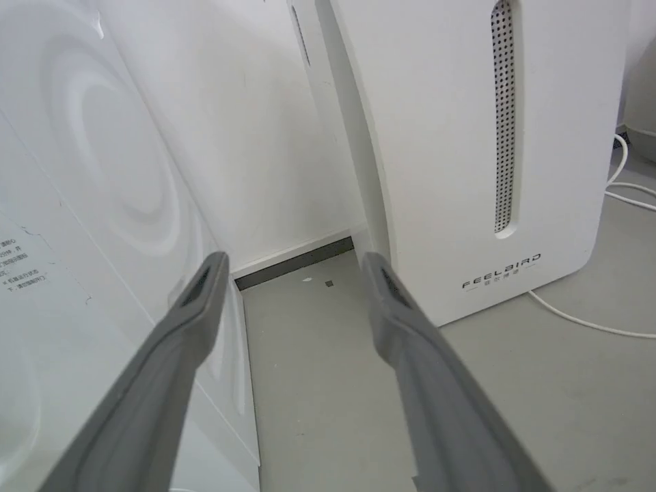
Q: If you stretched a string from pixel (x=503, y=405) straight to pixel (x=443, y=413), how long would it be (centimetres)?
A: 56.1 centimetres.
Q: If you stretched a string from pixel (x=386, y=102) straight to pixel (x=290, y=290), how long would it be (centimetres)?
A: 57.3 centimetres.
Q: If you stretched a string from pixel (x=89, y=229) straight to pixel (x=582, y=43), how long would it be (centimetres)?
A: 58.7 centimetres.
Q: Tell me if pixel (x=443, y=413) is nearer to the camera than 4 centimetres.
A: No.
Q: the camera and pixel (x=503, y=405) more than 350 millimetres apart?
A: Yes.
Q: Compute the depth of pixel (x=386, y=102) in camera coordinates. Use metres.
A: 0.393 metres.
